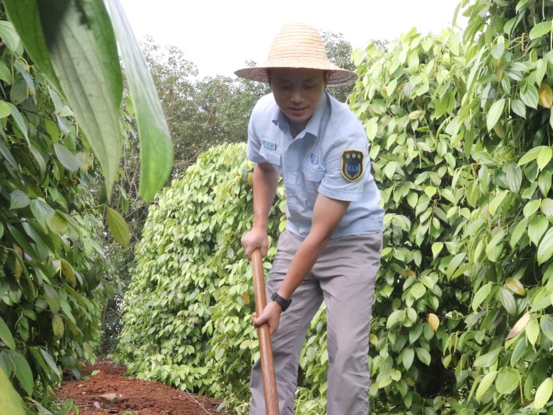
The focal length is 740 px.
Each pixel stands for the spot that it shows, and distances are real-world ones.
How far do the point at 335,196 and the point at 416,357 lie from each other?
1125 mm

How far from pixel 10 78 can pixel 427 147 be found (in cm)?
227

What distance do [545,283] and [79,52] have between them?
6.56ft

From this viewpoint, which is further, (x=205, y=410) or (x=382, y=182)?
(x=205, y=410)

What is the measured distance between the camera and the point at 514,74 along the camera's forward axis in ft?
7.08

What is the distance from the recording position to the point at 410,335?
329cm

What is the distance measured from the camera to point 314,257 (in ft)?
8.87

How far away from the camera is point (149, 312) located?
274 inches

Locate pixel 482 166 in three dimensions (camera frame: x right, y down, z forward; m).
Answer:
(0.67, -0.13, 2.39)

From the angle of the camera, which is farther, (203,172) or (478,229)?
(203,172)

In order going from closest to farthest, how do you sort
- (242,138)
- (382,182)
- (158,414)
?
1. (382,182)
2. (158,414)
3. (242,138)

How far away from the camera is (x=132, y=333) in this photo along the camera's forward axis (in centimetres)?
753

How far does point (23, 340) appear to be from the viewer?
2.00m

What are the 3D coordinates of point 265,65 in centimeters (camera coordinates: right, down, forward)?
(-4, -52, 274)

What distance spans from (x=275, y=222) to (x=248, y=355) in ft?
3.07

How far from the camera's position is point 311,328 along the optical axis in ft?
12.9

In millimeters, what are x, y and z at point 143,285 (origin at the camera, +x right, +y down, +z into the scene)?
(-1383, 807, 7595)

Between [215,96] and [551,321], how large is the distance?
13.4 metres

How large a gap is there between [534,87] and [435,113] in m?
0.76

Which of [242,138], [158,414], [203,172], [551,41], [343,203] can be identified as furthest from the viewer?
[242,138]

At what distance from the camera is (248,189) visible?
485cm

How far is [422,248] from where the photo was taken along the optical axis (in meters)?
3.58

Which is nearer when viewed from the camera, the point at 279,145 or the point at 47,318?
the point at 47,318
